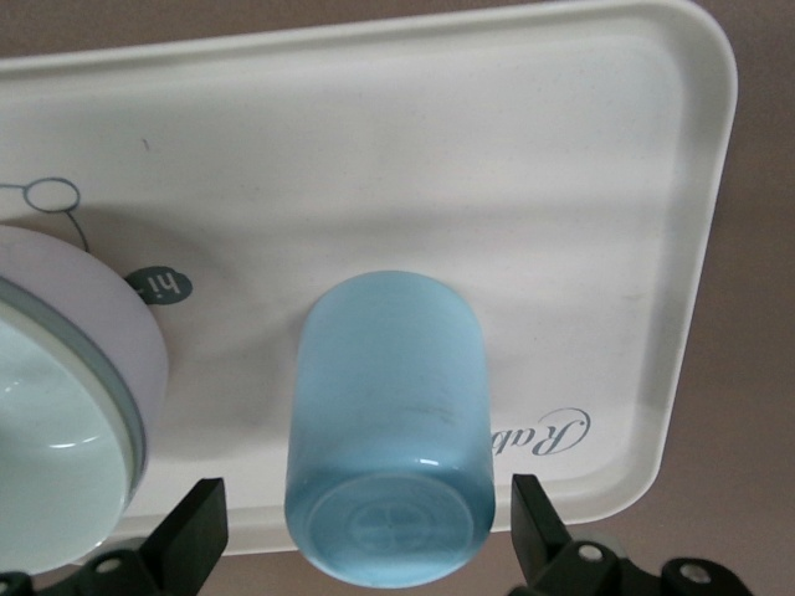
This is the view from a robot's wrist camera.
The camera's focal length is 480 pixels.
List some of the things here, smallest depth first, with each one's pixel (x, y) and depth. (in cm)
- blue plastic cup: [390, 473]; 11.4 cm
- white bowl: [83, 359]; 13.2 cm
- white rectangular tray: [558, 167]; 16.3 cm

